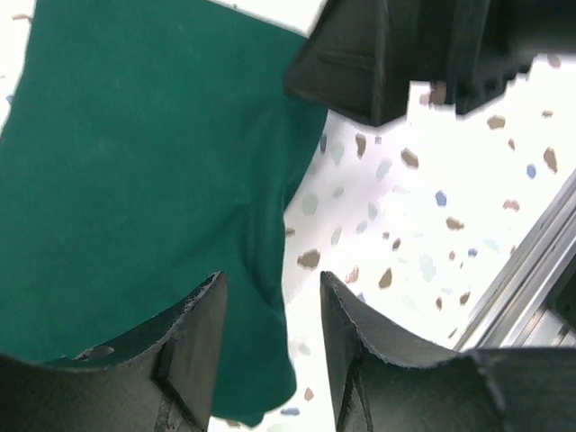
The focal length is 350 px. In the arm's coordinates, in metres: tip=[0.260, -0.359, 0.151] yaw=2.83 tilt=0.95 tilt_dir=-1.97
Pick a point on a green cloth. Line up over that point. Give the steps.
Green cloth: at (157, 148)
Where the gripper would land: (263, 269)
Error right in the image ≈ -0.068 m
Error up in the image ≈ 0.076 m
Image right, in the arm's axes = (cos(yaw), sin(yaw)) = (cos(2.83), sin(2.83)) = (-0.952, 0.307)
Image up, in the arm's axes = (-sin(yaw), cos(yaw)) = (-0.307, -0.952)
Move = error right × image right + error up × image up = -0.068 × (-0.952, 0.307) + 0.076 × (-0.307, -0.952) = (0.041, -0.093) m
Goal = tip + move = (0.260, -0.359) + (0.041, -0.093) = (0.301, -0.452) m
Distance to move = √(0.041² + (-0.093)²) = 0.102 m
Already lined up (within 0.02 m)? 0.102 ≥ 0.02, so no
